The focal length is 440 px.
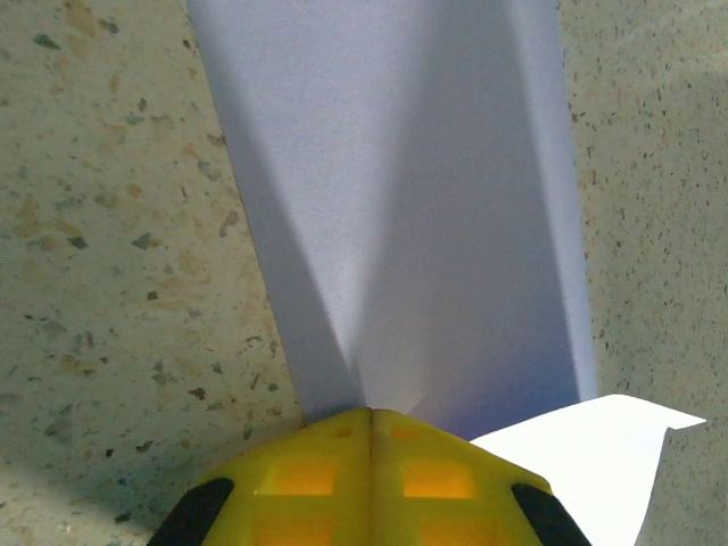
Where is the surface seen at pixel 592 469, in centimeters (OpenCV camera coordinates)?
(7.8, 6.8, 15.1)

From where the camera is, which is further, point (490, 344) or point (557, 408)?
point (557, 408)

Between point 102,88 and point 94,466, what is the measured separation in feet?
0.187

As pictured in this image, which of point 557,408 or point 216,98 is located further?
point 557,408

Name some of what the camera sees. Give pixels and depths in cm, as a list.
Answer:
- smooth pale lilac paper sheet (398, 205): 9.7 cm

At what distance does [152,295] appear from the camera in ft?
0.230

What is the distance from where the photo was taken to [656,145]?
16.6 centimetres

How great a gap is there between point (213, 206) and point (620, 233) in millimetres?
139

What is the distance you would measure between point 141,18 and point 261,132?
0.024m

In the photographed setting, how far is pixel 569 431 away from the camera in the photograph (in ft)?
0.462

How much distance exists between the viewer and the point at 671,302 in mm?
181

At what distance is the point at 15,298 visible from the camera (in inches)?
2.37

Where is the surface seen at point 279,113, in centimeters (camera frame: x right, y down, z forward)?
(-1.5, -2.9, 8.1)

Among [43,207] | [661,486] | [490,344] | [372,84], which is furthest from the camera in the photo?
[661,486]

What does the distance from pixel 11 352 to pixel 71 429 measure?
0.046 feet

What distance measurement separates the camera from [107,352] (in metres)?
0.067

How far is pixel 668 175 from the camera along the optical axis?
0.173 m

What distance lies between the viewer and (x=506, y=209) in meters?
0.118
